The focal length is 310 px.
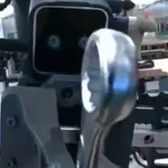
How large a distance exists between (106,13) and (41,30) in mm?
39

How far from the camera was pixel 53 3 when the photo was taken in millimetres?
185

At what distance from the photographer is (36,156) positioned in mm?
160

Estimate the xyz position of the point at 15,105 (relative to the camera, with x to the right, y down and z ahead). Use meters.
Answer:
(-0.036, 0.011, 0.162)

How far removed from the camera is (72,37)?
196mm

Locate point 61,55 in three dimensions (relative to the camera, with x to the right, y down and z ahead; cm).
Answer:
(-1.4, -1.8, 19.9)

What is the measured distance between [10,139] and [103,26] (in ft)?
0.286

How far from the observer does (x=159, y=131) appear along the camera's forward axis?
19.5 cm

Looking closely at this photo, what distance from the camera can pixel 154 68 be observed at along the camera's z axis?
211.8cm

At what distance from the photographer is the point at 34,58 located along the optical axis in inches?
7.74

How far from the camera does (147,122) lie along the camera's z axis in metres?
0.197

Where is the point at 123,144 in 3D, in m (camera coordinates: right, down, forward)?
(0.021, 0.033, 0.172)

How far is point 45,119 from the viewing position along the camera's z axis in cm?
15.4

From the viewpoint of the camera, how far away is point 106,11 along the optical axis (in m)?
0.191
